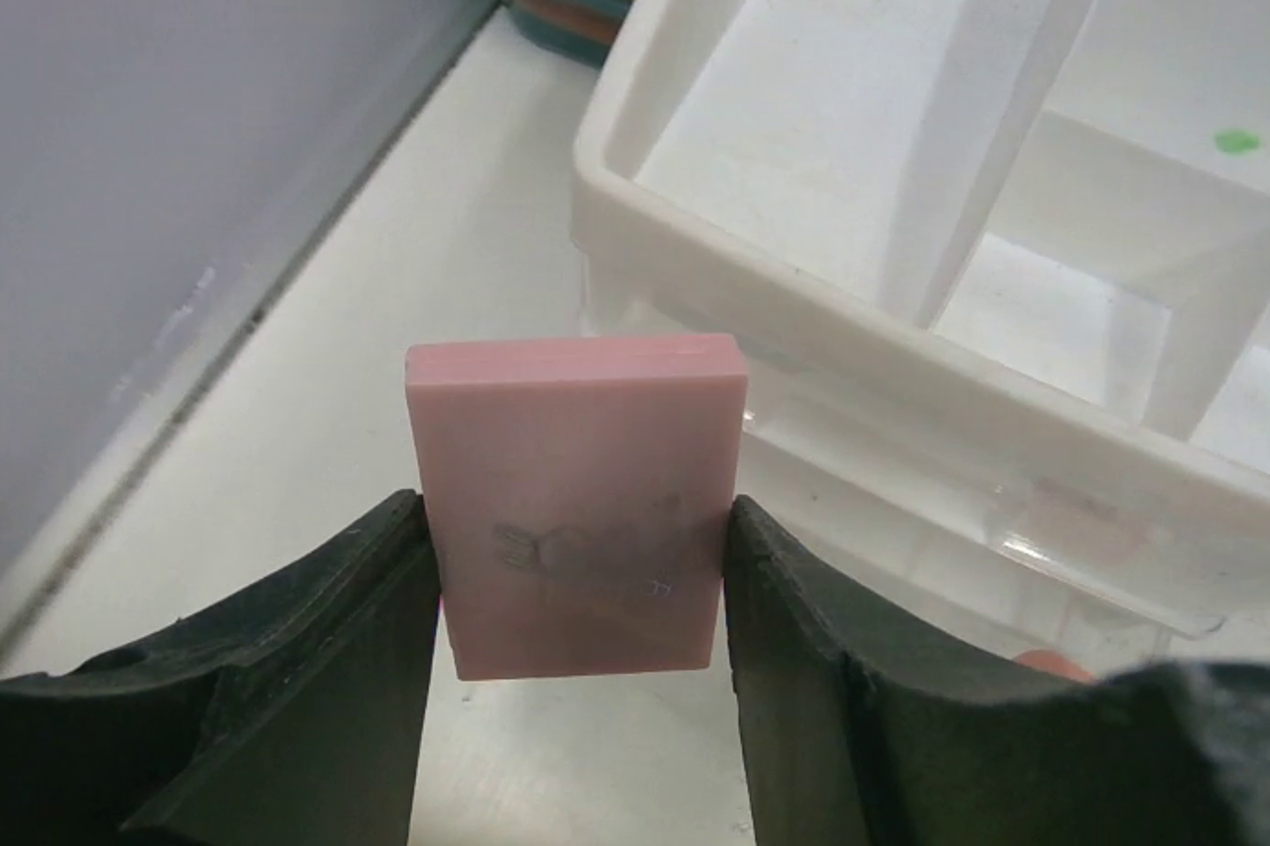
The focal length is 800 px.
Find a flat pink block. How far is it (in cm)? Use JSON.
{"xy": [574, 409], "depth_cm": 11.6}
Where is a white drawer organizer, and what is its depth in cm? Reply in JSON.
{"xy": [966, 244], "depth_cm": 20.9}
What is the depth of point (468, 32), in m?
0.518
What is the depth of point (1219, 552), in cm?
20.1
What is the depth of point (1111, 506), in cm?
20.4
